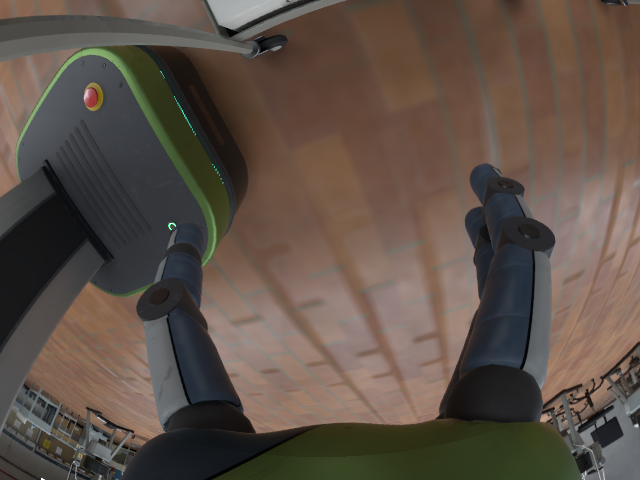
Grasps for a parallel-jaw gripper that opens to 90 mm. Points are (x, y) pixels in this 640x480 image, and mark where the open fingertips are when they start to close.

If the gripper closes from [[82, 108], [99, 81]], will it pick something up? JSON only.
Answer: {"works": true}

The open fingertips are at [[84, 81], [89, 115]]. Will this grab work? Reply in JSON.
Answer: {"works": false, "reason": "slips"}

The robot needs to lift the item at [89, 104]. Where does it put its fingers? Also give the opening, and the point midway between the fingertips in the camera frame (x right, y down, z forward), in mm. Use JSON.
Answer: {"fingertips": [[91, 79], [95, 114]], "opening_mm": 60, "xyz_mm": [-357, -225, 289]}

